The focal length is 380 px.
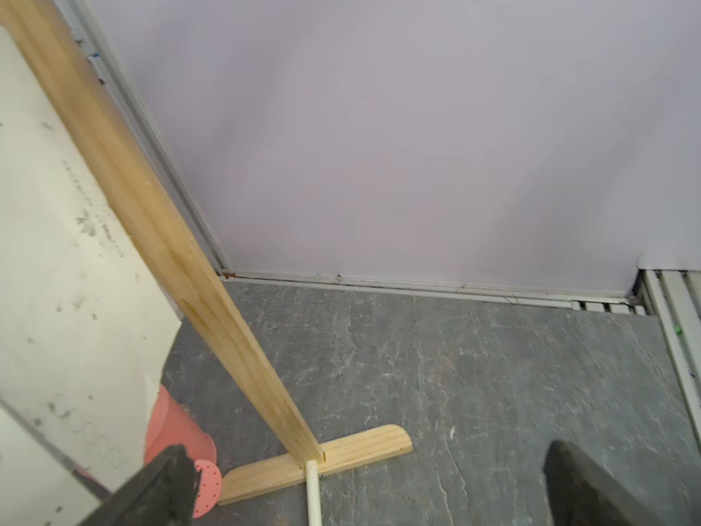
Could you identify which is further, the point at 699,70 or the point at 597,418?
the point at 597,418

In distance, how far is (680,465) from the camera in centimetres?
36.6

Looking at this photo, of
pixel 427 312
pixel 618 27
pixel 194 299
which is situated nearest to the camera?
pixel 194 299

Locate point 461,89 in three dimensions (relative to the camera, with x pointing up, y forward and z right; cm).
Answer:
(17.7, 40.6, 12.0)

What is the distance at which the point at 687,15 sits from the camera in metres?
0.323

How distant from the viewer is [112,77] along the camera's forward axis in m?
0.507

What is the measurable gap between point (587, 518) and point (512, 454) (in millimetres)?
385

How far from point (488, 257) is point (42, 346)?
521 mm

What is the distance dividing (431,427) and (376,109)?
0.352 metres

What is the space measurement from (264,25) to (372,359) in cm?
40.4

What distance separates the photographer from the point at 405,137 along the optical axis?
0.459m

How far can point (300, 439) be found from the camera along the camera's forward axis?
0.391m

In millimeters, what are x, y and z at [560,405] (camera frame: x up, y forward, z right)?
(-148, 428, 235)

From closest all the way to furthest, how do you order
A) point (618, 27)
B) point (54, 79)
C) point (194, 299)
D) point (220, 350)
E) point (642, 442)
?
point (54, 79), point (194, 299), point (220, 350), point (618, 27), point (642, 442)

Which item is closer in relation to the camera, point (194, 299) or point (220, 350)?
point (194, 299)

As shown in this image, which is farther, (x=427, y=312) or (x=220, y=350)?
(x=427, y=312)

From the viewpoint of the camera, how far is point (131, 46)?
478 millimetres

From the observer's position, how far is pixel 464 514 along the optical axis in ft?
1.252

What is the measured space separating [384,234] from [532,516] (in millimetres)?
355

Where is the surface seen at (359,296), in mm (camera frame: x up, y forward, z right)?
(-48, 609, 15)

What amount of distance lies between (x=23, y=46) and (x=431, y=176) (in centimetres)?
41.0

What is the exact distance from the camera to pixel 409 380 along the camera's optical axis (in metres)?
0.493

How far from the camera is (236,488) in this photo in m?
0.439
